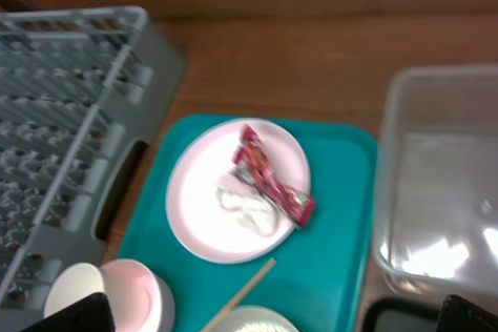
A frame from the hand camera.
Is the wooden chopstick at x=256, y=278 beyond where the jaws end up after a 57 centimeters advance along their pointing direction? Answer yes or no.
no

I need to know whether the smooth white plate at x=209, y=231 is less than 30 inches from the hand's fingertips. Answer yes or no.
yes

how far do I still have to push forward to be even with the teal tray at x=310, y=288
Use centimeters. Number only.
21.3

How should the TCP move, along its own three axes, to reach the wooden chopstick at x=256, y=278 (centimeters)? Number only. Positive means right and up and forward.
-2.0, -17.8, 23.0

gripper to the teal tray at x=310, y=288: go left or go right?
right

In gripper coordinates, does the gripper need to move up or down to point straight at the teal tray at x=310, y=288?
down

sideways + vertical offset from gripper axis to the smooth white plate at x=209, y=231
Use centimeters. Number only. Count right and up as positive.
-8.0, -15.1

